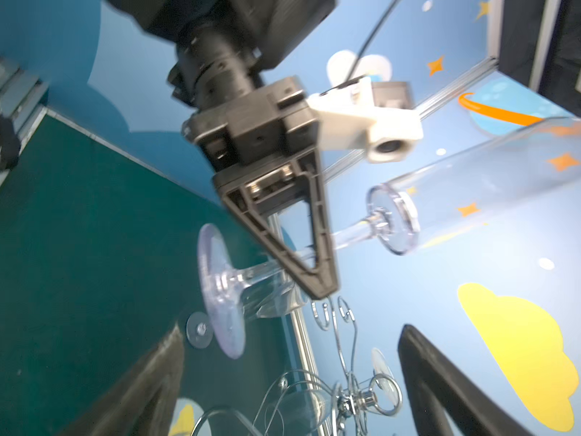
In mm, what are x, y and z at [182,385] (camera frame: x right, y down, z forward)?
(-198, 283, 464)

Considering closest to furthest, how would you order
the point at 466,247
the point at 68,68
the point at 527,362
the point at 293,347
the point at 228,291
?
the point at 228,291, the point at 68,68, the point at 527,362, the point at 466,247, the point at 293,347

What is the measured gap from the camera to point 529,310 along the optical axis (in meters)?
0.536

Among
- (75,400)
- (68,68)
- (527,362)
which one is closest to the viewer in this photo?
(75,400)

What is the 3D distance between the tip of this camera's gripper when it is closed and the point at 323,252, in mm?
62

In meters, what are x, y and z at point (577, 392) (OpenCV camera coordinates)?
(0.516, 0.293, 0.475)

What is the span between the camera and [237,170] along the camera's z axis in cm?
14.5

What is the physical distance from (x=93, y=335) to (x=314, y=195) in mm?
435

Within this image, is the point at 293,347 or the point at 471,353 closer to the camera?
the point at 471,353

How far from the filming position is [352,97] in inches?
6.64

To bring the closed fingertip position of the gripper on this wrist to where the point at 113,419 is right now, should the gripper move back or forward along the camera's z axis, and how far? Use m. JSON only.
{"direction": "back", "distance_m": 0.034}

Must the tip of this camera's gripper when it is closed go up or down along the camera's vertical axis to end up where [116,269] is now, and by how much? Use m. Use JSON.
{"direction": "down", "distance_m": 0.045}

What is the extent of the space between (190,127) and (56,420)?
0.414m

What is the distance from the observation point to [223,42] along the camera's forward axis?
176 mm

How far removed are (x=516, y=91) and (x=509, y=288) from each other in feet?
1.715

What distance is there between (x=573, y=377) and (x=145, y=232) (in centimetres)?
88.2

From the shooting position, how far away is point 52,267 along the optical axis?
0.378 meters

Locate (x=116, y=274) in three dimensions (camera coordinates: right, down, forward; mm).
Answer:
(-321, 96, 452)

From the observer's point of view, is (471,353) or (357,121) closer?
(357,121)

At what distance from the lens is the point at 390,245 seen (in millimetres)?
162

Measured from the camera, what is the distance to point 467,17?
2.049ft

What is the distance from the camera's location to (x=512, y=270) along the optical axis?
569mm

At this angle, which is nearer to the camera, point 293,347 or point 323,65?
point 323,65

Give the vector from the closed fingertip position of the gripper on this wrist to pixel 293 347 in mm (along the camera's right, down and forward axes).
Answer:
(13, 327, 687)

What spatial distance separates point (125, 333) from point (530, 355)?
76.8 cm

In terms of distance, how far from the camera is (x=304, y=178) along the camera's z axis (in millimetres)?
150

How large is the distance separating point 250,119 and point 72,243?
46.4 cm
